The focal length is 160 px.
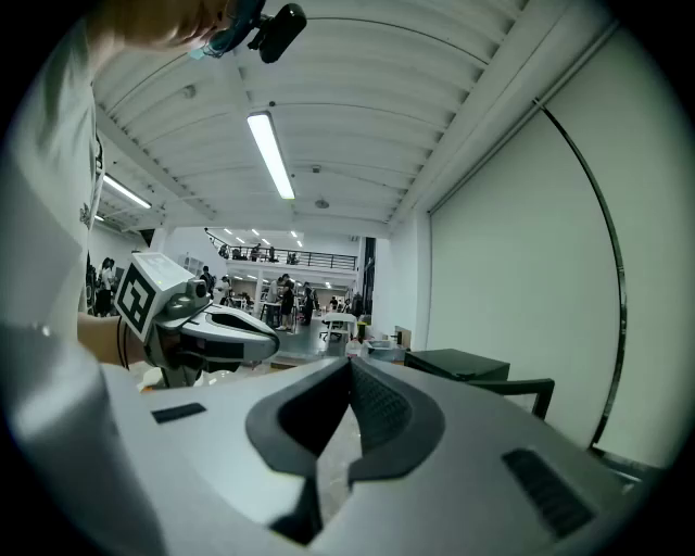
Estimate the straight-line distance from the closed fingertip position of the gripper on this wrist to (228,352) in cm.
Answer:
11.9

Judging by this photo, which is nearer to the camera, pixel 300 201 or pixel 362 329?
pixel 300 201

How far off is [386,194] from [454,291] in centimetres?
170.3

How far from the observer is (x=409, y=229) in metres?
2.298

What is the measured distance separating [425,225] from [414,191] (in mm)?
482

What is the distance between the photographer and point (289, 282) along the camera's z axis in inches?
190.32

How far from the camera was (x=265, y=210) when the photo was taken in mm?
2922

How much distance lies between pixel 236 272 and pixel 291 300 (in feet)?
8.809

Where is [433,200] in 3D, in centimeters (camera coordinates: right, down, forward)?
(105.8, -96.0, 184.0)

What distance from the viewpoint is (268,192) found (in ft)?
7.789

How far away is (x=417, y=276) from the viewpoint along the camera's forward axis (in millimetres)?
1965

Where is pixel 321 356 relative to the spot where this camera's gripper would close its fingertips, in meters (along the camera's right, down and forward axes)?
(-0.534, 1.494, 2.828)

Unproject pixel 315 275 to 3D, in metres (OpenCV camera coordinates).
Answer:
(-1.289, -0.030, 5.994)

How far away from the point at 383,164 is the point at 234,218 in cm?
316.0

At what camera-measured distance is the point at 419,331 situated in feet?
6.046

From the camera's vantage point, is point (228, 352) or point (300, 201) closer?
point (228, 352)

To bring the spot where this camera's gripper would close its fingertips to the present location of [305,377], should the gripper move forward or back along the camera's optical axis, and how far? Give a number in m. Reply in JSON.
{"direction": "back", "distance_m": 0.031}

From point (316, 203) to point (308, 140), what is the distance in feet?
2.569

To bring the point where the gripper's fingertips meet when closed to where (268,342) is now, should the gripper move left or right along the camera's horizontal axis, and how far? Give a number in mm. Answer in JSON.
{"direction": "left", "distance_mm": 81}

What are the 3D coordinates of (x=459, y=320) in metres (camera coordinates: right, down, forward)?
(1.034, 0.423, 1.353)

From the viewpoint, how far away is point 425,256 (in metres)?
1.997

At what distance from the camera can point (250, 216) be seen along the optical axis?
3.016 metres

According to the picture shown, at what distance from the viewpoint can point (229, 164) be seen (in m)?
1.674

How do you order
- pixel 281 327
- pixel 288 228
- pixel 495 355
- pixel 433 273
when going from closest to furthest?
pixel 495 355
pixel 433 273
pixel 288 228
pixel 281 327

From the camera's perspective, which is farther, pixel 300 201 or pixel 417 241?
pixel 300 201

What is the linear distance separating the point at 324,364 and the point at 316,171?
7.617 feet

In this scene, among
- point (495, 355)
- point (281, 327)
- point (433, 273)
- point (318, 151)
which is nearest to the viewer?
point (495, 355)
